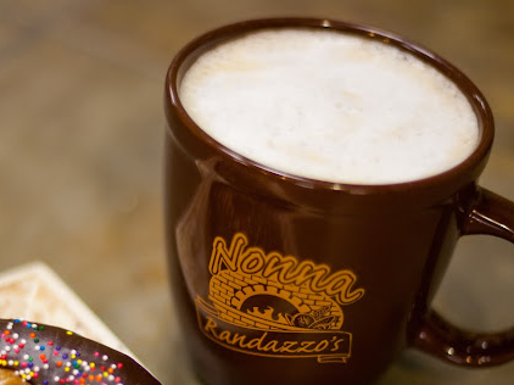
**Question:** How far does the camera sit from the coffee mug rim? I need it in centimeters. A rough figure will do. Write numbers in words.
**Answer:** Forty centimetres

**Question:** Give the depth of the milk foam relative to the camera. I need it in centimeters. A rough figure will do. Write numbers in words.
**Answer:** Thirty-seven centimetres

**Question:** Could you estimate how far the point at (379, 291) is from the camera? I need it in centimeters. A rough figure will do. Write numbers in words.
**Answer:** Thirty-five centimetres

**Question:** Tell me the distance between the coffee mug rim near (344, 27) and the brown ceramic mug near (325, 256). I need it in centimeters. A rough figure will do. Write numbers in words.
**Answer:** Nine centimetres

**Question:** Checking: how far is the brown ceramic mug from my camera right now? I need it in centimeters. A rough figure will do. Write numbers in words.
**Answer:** Thirty-four centimetres

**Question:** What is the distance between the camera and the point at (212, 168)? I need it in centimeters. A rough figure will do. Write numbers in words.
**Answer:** Thirty-four centimetres

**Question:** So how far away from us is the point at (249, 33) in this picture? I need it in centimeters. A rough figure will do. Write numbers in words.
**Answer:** Thirty-nine centimetres

